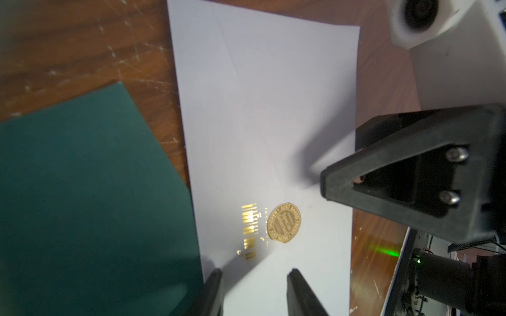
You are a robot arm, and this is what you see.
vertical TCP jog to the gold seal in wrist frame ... Up by 6mm.
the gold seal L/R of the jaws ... Right.
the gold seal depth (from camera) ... 119mm.
